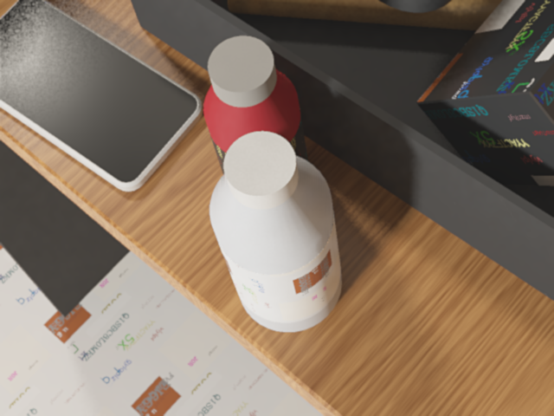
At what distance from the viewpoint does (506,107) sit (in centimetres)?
48.8

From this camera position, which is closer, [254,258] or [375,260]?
[254,258]

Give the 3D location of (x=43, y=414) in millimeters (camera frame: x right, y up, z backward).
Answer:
(-324, -286, -1463)

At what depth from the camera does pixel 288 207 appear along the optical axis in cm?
44.7

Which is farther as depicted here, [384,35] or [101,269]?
[101,269]

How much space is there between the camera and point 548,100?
470 mm

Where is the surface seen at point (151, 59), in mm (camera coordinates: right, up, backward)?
(-75, 88, -628)

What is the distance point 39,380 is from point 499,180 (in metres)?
1.067

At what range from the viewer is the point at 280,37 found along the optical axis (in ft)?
2.039

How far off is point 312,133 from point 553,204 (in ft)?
0.445

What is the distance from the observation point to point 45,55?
627 millimetres

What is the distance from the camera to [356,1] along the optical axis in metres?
0.599

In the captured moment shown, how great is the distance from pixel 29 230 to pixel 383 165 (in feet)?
2.755

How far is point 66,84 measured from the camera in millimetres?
617

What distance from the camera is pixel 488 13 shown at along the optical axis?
588 millimetres

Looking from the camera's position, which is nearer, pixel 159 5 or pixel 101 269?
pixel 159 5

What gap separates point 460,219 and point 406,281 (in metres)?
0.043
